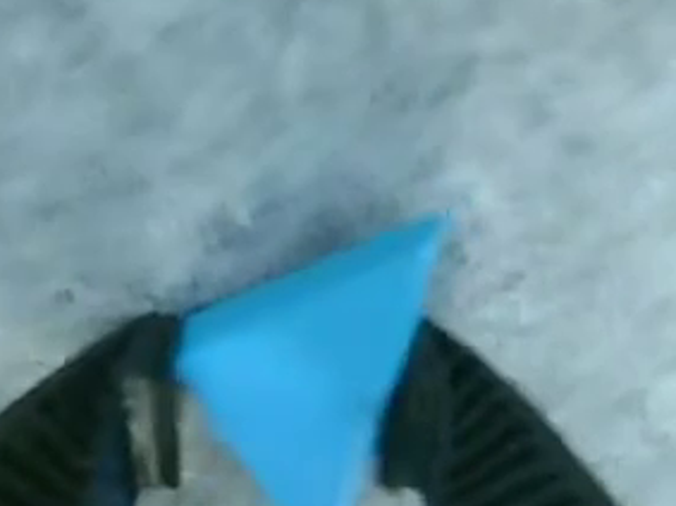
The range from the camera to the light blue triangle seen at [311, 359] is 11.1 cm.
Comparing the surface at [505, 485] and the surface at [564, 373], the more distant object is the surface at [564, 373].
In this image, the depth of the surface at [469, 70] is roughly 10.2 cm.
From the lens, the surface at [146, 406] is about 10.8 cm away.
The distance from the camera to the surface at [60, 130] is 10.5 cm.
Looking through the camera, the surface at [5, 151] is about 10.6 cm away.
